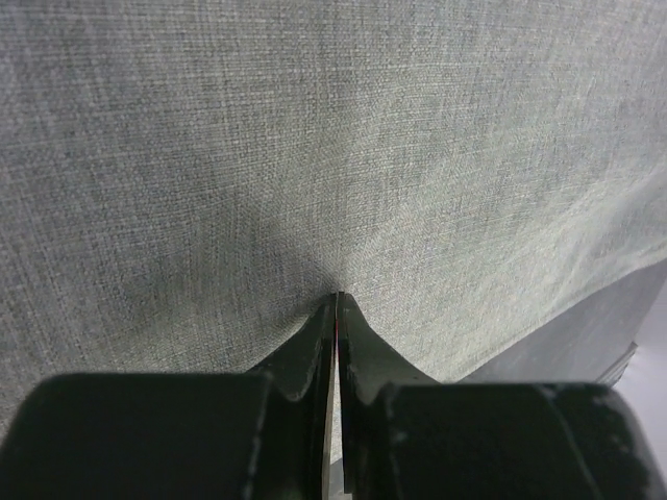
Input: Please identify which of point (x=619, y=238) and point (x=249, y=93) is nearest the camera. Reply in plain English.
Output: When point (x=619, y=238) and point (x=249, y=93) are compared by distance to the camera, the closer is point (x=249, y=93).
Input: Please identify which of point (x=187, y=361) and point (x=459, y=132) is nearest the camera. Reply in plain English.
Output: When point (x=187, y=361) and point (x=459, y=132) are compared by distance to the camera, the closer is point (x=187, y=361).
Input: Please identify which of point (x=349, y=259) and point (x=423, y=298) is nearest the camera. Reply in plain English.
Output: When point (x=349, y=259) and point (x=423, y=298) are compared by distance to the camera, the closer is point (x=349, y=259).
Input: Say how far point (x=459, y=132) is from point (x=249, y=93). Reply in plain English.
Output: The direct distance between point (x=459, y=132) and point (x=249, y=93) works out to 0.080 meters.
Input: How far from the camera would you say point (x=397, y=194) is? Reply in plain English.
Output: Point (x=397, y=194) appears at a camera distance of 0.140 meters.
